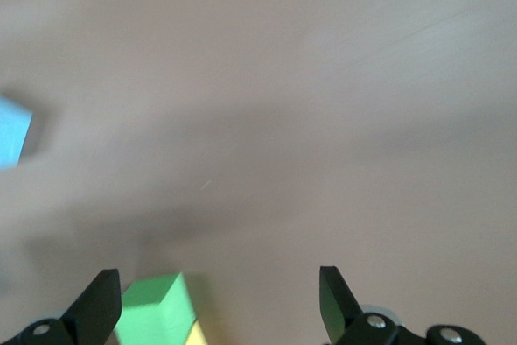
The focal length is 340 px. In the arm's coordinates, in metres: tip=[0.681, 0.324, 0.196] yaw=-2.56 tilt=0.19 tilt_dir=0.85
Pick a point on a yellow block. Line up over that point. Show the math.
Yellow block: at (199, 343)
Going straight down, the gripper lands at: (264, 176)
Offset right in the picture ≈ -0.076 m
Offset up in the picture ≈ -0.201 m
Picture right, in the arm's axes = (cos(yaw), sin(yaw)) = (cos(-2.56), sin(-2.56)) = (-0.836, -0.549)
Picture up, in the arm's axes = (-sin(yaw), cos(yaw)) = (0.549, -0.836)
Move = offset right × picture right + offset up × picture up = -0.076 × (-0.836, -0.549) + (-0.201) × (0.549, -0.836) = (-0.047, 0.210) m
Target = tip + move = (0.681, 0.324) + (-0.047, 0.210) = (0.634, 0.534) m
Length of the move = √((-0.047)² + 0.210²) = 0.215 m
Lined up to begin with (within 0.02 m)? 0.215 ≥ 0.02, so no
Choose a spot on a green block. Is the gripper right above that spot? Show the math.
Green block: at (154, 327)
Going straight down, the gripper lands at: (264, 176)
Offset right in the picture ≈ -0.104 m
Offset up in the picture ≈ -0.144 m
Picture right, in the arm's axes = (cos(yaw), sin(yaw)) = (cos(-2.56), sin(-2.56)) = (-0.836, -0.549)
Picture up, in the arm's axes = (-sin(yaw), cos(yaw)) = (0.549, -0.836)
Move = offset right × picture right + offset up × picture up = -0.104 × (-0.836, -0.549) + (-0.144) × (0.549, -0.836) = (0.008, 0.177) m
Target = tip + move = (0.681, 0.324) + (0.008, 0.177) = (0.689, 0.501) m
Length of the move = √(0.008² + 0.177²) = 0.177 m
Lined up (within 0.02 m)? 0.177 ≥ 0.02, so no
